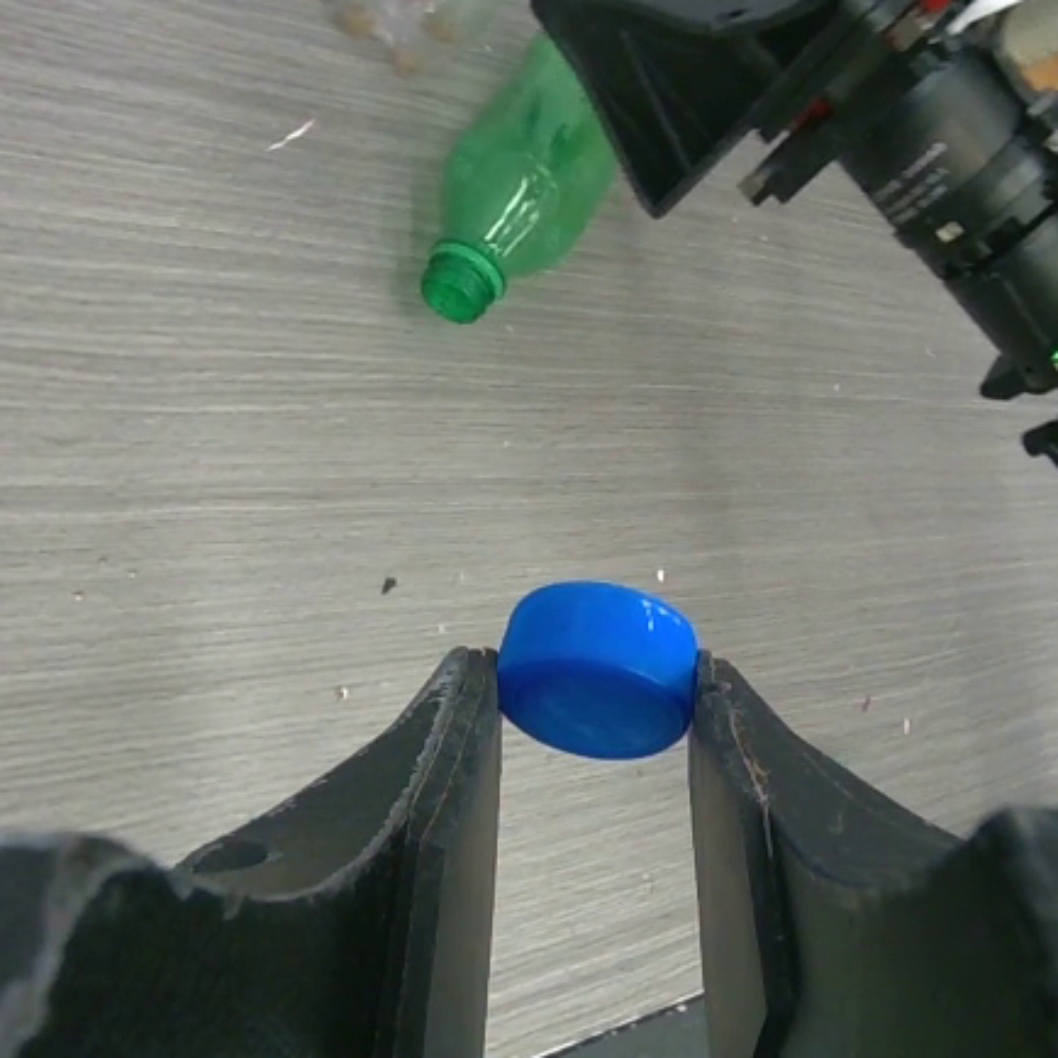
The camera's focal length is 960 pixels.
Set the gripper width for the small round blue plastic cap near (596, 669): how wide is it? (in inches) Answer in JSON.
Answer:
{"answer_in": 1.1}
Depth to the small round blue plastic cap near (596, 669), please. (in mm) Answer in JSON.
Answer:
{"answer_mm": 130}
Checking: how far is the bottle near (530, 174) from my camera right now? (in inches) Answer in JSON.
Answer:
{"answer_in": 14.8}
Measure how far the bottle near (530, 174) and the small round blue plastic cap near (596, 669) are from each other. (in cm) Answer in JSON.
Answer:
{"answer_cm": 29.9}
